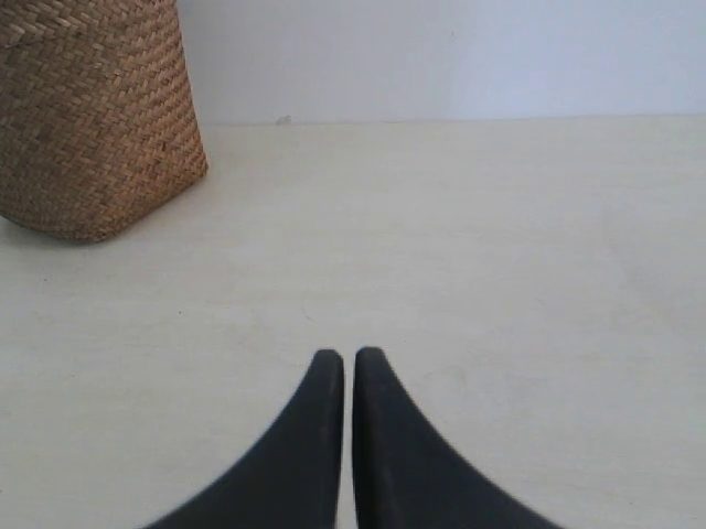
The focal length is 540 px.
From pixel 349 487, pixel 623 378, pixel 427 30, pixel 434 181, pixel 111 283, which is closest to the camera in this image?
pixel 349 487

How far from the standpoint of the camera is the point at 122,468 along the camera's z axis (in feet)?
1.016

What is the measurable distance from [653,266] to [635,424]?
6.10 inches

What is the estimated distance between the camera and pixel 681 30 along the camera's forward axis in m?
0.574

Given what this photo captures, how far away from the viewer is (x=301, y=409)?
0.089 meters

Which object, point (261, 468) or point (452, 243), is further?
point (452, 243)

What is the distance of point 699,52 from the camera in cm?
58.3

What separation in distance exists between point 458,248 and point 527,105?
11.12 inches

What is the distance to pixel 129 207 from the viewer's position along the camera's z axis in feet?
1.673

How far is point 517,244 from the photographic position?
1.491ft

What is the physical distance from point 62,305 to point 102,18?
228mm

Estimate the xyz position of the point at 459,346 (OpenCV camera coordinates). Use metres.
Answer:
(0.073, 0.070, 0.365)

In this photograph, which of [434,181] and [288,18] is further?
[288,18]

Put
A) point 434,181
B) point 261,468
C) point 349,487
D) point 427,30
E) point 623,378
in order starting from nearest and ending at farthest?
point 261,468, point 349,487, point 623,378, point 434,181, point 427,30

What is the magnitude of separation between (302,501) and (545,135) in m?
0.619

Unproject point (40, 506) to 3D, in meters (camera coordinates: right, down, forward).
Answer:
(-0.167, 0.143, 0.294)

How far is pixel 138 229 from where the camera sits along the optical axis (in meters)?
0.530

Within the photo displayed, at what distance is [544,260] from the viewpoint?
1.417 ft

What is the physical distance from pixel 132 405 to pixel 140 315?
0.089m

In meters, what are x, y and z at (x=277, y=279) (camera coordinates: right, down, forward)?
(-0.060, 0.031, 0.444)

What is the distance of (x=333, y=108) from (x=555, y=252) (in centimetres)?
36.2

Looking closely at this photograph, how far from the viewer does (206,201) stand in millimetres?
566

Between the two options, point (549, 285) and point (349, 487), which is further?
point (549, 285)
